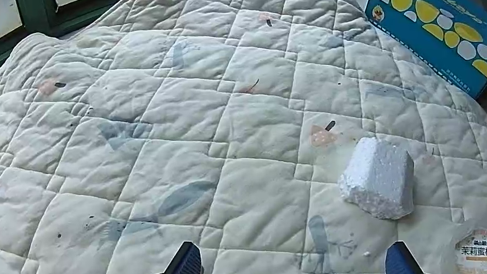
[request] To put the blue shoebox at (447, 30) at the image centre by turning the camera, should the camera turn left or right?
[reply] Right
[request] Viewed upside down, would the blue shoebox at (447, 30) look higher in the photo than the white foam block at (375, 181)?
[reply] No
